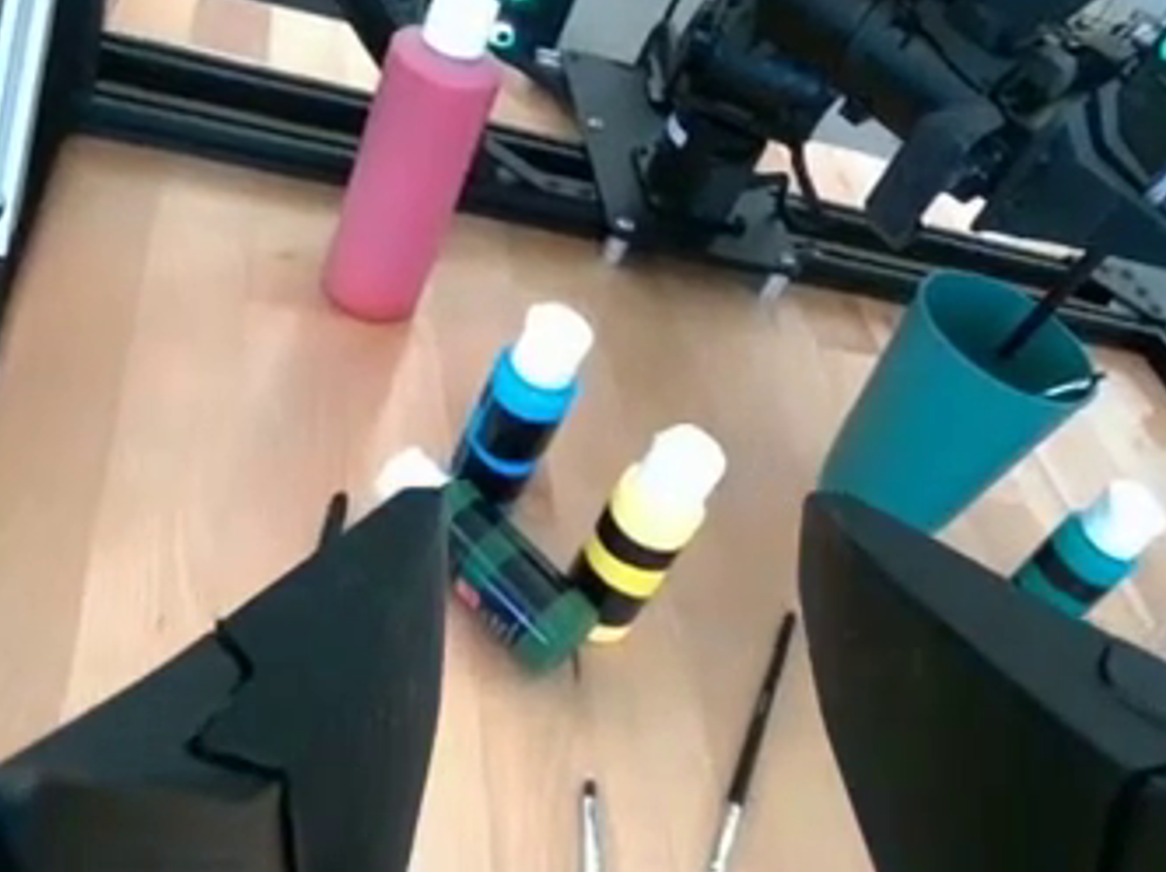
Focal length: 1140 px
how far is it the blue bottle near <523, 404> to the yellow white-capped bottle near <656, 509>
Use mm. Number only. Answer: 68
Please work out how wide the blue bottle near <523, 404> is. Use mm. Number only. Answer: 33
